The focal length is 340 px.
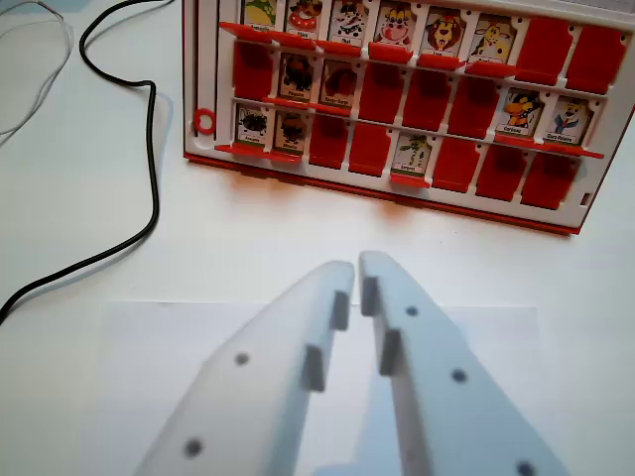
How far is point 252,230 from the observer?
264 millimetres

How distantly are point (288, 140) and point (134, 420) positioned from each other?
0.21m

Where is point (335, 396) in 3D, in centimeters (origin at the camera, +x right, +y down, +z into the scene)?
(0.9, 10.2, 20.8)

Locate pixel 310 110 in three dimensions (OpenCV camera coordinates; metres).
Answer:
(-0.008, -0.088, 0.255)

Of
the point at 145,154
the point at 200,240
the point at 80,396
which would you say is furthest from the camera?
the point at 145,154

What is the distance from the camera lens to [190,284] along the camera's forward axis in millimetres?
245

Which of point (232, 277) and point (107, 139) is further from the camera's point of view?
point (107, 139)

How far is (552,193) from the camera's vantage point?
0.809 ft

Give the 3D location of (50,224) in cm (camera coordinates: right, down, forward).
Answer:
(-21.0, -0.3, 26.6)

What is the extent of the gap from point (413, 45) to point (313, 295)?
0.21m

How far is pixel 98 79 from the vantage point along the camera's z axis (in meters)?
0.33

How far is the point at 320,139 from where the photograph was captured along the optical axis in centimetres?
25.9

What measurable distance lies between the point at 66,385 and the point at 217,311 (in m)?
0.10

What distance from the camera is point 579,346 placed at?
221 mm

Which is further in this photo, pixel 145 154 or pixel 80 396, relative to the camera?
pixel 145 154

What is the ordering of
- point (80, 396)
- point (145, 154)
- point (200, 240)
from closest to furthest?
point (80, 396) < point (200, 240) < point (145, 154)

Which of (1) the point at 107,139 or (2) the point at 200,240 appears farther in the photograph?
(1) the point at 107,139

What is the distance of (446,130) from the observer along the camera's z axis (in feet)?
0.79

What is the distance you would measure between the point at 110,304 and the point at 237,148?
0.14 m

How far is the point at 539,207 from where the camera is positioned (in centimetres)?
25.1

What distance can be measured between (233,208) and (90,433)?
0.550 ft

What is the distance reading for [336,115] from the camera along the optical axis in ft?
0.82

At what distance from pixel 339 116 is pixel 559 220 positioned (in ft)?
0.58
